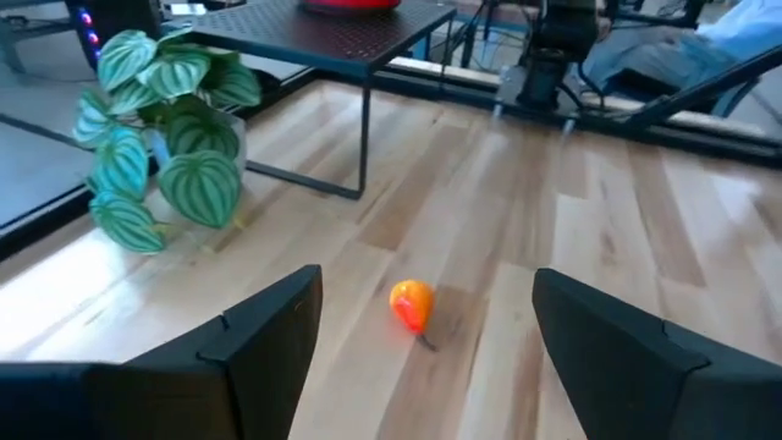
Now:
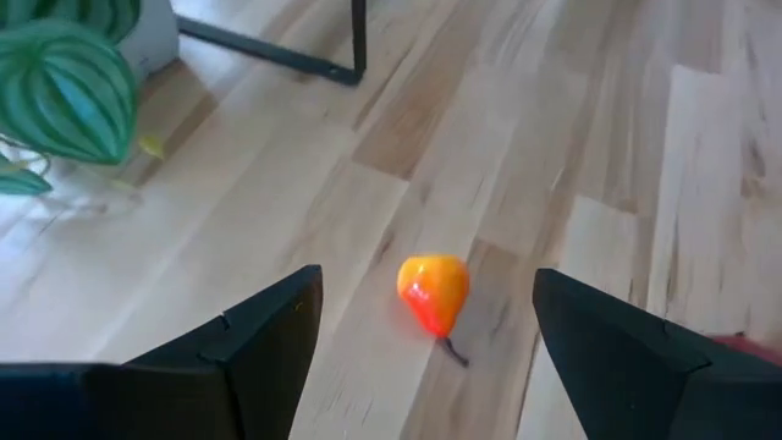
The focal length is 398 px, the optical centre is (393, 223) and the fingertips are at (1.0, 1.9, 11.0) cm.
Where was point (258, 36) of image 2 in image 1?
[294, 170]
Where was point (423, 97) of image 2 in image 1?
[401, 207]
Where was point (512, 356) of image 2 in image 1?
[463, 347]
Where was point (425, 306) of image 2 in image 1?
[409, 311]
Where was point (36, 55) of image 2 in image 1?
[197, 166]
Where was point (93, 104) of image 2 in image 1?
[218, 192]
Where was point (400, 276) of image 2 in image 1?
[391, 296]
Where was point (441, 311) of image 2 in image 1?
[419, 313]
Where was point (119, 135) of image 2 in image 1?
[225, 210]
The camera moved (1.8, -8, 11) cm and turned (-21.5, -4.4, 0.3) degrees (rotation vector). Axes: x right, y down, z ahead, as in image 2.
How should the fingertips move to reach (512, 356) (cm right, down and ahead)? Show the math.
Match in image 1: (463, 347)
Lens distortion: small
Without the rotation = (463, 347) rotated by (21.5, 4.4, -0.3) degrees = (492, 194)
Disparity in y = 194 - 356 = -162 px
Pixels from centre = 194 - 223 = -29 px
Depth = (focal length * move down - pixels from centre * move ahead) / disparity = (398 * (-8) - (-29) * 11) / (-162) = (-3184 - (-319)) / (-162) = -2865 / (-162) = 17.7 cm
Right of the camera = (x - centre x) * depth / focal length = (512 - 393) * 17.7 / 398 = 5.3 cm
Down from the camera = (y - centre y) * depth / focal length = (356 - 223) * 17.7 / 398 = 5.9 cm
Offset = (right, down, depth) - fingertips = (5.3, 5.9, 17.7) - (1.0, 1.9, 11.0) = (4.3, 4.0, 6.7) cm
Is that point where the fingertips would close? no
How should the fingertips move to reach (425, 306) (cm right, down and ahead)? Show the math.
Match in image 1: (409, 311)
Lens distortion: small
Without the rotation = (409, 311) rotated by (21.5, 4.4, -0.3) degrees = (440, 160)
Disparity in y = 160 - 306 = -146 px
Pixels from centre = 160 - 223 = -63 px
Depth = (focal length * move down - pixels from centre * move ahead) / disparity = (398 * (-8) - (-63) * 11) / (-146) = (-3184 - (-693)) / (-146) = -2491 / (-146) = 17.1 cm
Right of the camera = (x - centre x) * depth / focal length = (425 - 393) * 17.1 / 398 = 1.4 cm
Down from the camera = (y - centre y) * depth / focal length = (306 - 223) * 17.1 / 398 = 3.6 cm
Offset = (right, down, depth) - fingertips = (1.4, 3.6, 17.1) - (1.0, 1.9, 11.0) = (0.4, 1.7, 6.1) cm
Is that point where the fingertips would close? no
